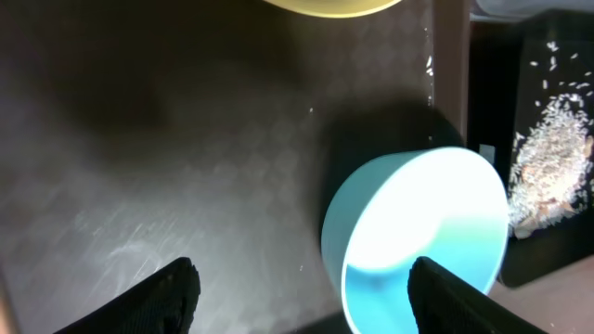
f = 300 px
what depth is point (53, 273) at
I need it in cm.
13.6

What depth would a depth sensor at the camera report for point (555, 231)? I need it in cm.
28.7

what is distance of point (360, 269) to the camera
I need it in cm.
20.4

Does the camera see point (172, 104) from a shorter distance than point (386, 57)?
yes

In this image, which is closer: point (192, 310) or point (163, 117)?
point (192, 310)

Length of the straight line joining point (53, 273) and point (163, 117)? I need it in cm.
8.7

